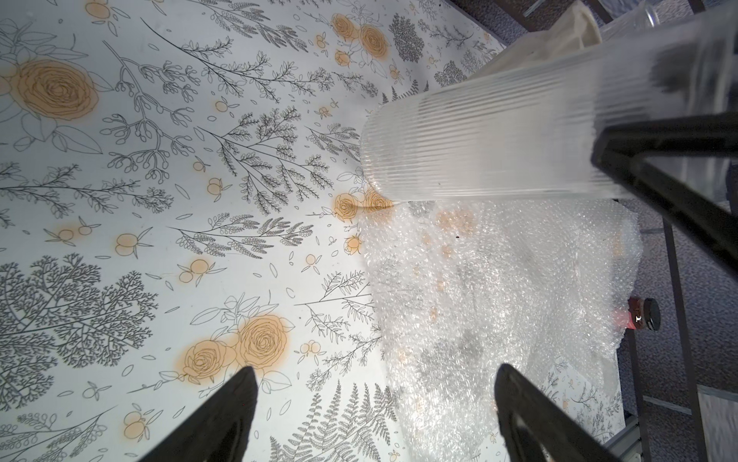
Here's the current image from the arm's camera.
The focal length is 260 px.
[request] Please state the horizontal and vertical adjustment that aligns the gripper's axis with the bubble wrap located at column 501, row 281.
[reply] right by 19.7 centimeters; down by 15.7 centimeters
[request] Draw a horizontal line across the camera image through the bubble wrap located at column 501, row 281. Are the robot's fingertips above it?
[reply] no
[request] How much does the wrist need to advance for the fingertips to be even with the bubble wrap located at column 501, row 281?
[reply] 25.8 centimeters
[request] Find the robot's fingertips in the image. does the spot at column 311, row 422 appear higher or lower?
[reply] lower
